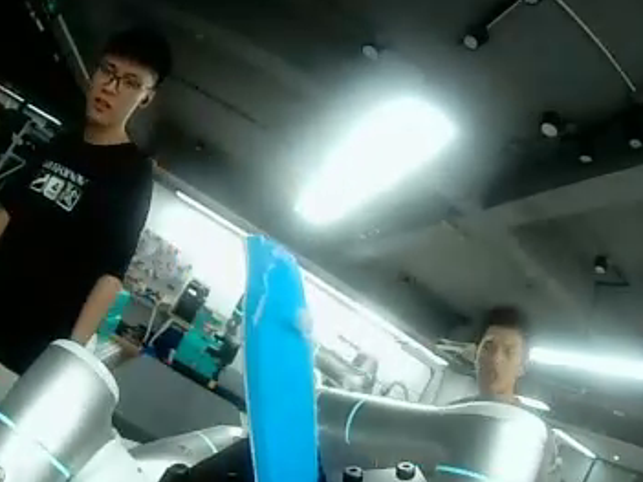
### What's the spatial distance between pixel (473,85) and pixel (546,6), in meters? Reply in plain English.
The vector from pixel (473,85) to pixel (546,6) has a length of 0.72 m.

### i need the depth for pixel (76,437)
I need it in meters. Reply in plain English.
Measured from the camera, pixel (76,437) is 0.27 m away.

### Can you tell how far pixel (473,85) is from the camera, in meters? Reply in plain English.
From the lens, pixel (473,85) is about 2.00 m away.

### From the camera, how far is pixel (546,6), in meters? Reply in plain English.
The estimated depth of pixel (546,6) from the camera is 1.33 m.

### Kindly provide the distance between pixel (270,17) and pixel (493,61). I need it in meters. Reply in plain English.
Pixel (270,17) and pixel (493,61) sit about 1.49 m from each other.

